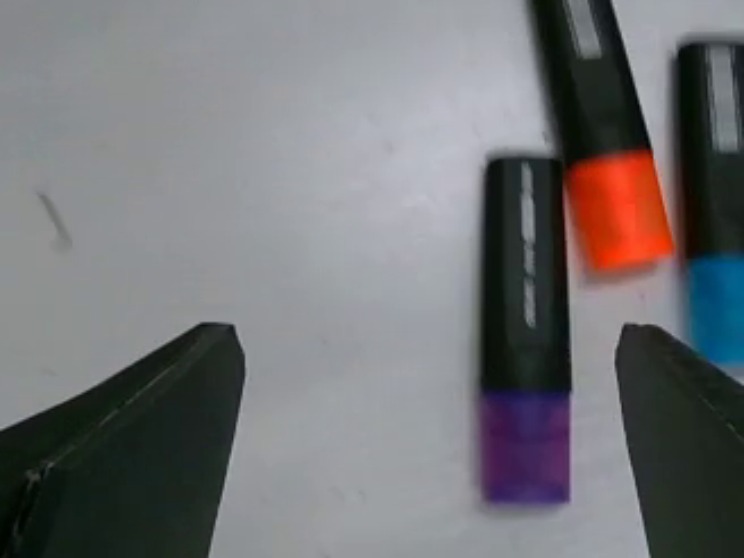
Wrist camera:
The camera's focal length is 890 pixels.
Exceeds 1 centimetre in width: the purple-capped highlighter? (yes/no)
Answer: Yes
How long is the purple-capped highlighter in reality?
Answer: ~10.3 centimetres
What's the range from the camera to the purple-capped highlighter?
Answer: ~26.5 centimetres
